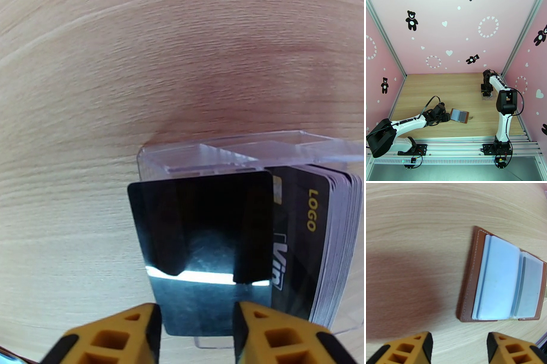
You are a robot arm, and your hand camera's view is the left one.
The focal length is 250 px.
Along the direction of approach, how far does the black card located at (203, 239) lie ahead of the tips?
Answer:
Approximately 1.9 cm
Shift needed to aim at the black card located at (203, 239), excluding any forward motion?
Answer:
0.1 cm right; 2.3 cm up
